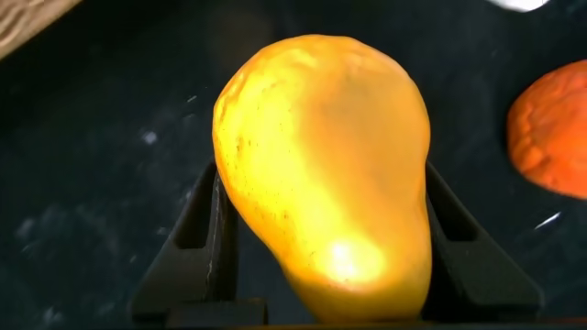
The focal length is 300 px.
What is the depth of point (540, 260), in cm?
21.2
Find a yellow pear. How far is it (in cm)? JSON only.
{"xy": [326, 174], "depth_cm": 6.1}
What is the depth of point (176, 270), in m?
0.07
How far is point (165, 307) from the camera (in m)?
0.06
